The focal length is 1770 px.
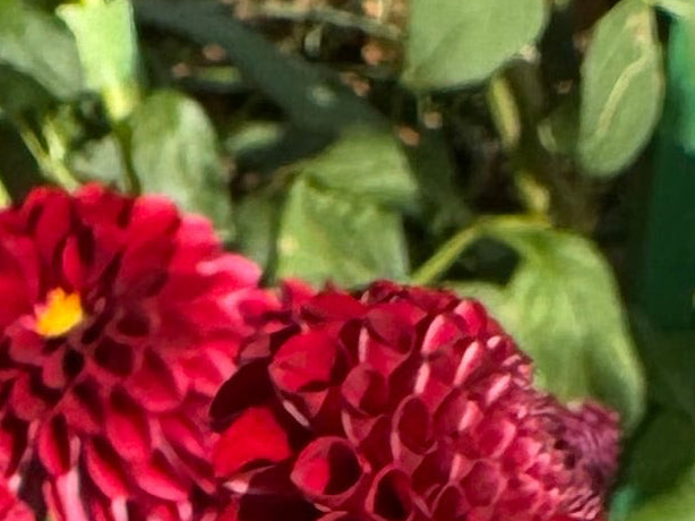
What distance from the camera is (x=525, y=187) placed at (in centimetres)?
104

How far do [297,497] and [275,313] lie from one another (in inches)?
2.7

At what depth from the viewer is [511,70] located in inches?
40.6

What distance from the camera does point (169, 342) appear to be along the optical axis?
0.57 m

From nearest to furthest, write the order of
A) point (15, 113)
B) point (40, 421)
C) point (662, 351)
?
point (40, 421), point (15, 113), point (662, 351)

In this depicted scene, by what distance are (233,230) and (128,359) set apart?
0.29 m

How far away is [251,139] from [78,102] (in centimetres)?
17

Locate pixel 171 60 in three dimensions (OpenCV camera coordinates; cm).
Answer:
(-11, -13, 112)

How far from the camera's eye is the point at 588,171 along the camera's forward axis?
87cm

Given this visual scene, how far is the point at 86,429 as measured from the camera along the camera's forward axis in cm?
56

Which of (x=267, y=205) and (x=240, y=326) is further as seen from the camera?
(x=267, y=205)

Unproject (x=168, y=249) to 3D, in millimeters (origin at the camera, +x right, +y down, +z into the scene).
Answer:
(-61, -4, 603)

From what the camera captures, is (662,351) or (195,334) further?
(662,351)

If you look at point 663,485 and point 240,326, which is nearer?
point 240,326

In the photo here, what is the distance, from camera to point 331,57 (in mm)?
1377

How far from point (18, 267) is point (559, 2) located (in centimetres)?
62

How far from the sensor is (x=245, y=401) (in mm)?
501

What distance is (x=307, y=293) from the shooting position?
1.88ft

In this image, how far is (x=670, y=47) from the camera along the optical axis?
3.06ft

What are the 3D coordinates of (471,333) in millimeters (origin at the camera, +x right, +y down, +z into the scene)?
(34, 20, 497)

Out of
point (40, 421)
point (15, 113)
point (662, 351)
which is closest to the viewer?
point (40, 421)

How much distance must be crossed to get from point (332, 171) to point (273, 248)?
0.05 meters

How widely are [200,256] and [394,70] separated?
1.84 feet
